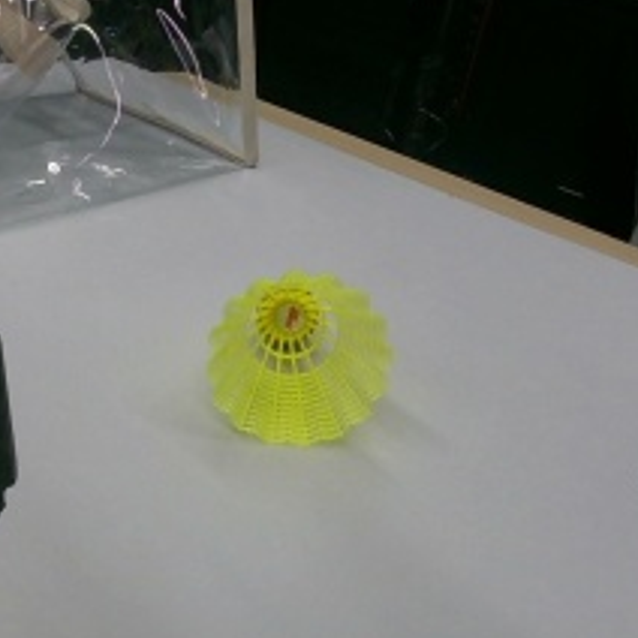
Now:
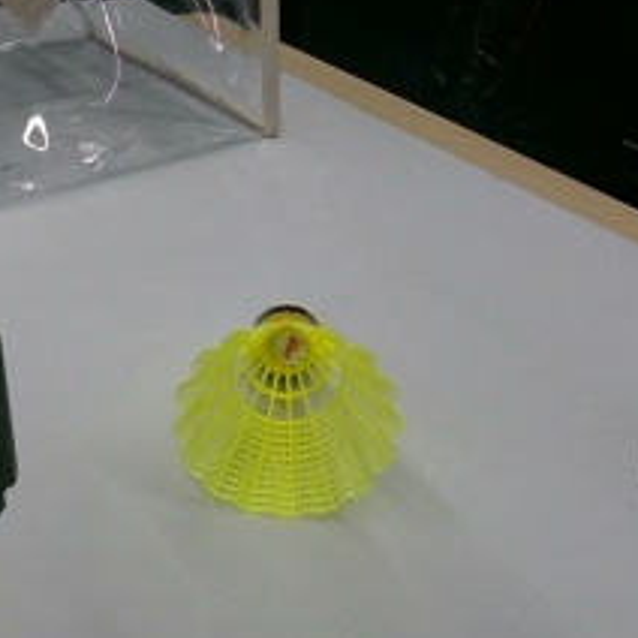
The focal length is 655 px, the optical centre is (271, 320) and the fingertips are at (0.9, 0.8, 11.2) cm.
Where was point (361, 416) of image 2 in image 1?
[358, 359]
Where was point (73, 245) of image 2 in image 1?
[90, 253]
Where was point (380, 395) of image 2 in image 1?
[374, 337]
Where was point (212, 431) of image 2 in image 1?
[234, 380]
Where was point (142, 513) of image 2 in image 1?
[177, 448]
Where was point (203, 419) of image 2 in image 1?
[225, 368]
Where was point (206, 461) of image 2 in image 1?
[231, 403]
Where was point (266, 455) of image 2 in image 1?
[279, 401]
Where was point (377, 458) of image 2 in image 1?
[374, 389]
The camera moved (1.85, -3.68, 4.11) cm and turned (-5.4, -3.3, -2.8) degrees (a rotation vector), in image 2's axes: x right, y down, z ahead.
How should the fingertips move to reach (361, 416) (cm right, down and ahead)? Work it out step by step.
In image 1: (358, 359)
Lens distortion: small
Corrected for the turn = (358, 359) rotated by (5.4, 3.3, 2.8) degrees = (396, 302)
Parallax in y = 302 - 416 = -114 px
Pixels from centre = 302 - 320 = -18 px
Depth = (focal length × move down - pixels from centre × move ahead) / parallax = (655 × (-3.68) - (-18) × 4.11) / (-114) = (-2410.4 - (-73.98)) / (-114) = -2336.42 / (-114) = 20.5 cm
Right of the camera = (x - centre x) × depth / focal length = (361 - 271) × 20.5 / 655 = 2.8 cm
Down from the camera = (y - centre y) × depth / focal length = (416 - 320) × 20.5 / 655 = 3.0 cm
Offset = (right, down, depth) - fingertips = (2.8, 3.0, 20.5) - (0.9, 0.8, 11.2) = (1.9, 2.2, 9.3) cm
If I closed now, would that point be between the fingertips? no
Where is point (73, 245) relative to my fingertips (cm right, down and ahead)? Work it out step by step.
In image 1: (90, 253)
Lens distortion: small
Corrected for the turn = (90, 253) rotated by (5.4, 3.3, 2.8) degrees = (133, 183)
Parallax in y = 183 - 245 = -62 px
Pixels from centre = 183 - 320 = -137 px
Depth = (focal length × move down - pixels from centre × move ahead) / parallax = (655 × (-3.68) - (-137) × 4.11) / (-62) = (-2410.4 - (-563.07)) / (-62) = -1847.33 / (-62) = 29.8 cm
Right of the camera = (x - centre x) × depth / focal length = (73 - 271) × 29.8 / 655 = -9.0 cm
Down from the camera = (y - centre y) × depth / focal length = (245 - 320) × 29.8 / 655 = -3.4 cm
Offset = (right, down, depth) - fingertips = (-9.0, -3.4, 29.8) - (0.9, 0.8, 11.2) = (-9.9, -4.2, 18.6) cm
If I closed now, would that point be between the fingertips? no
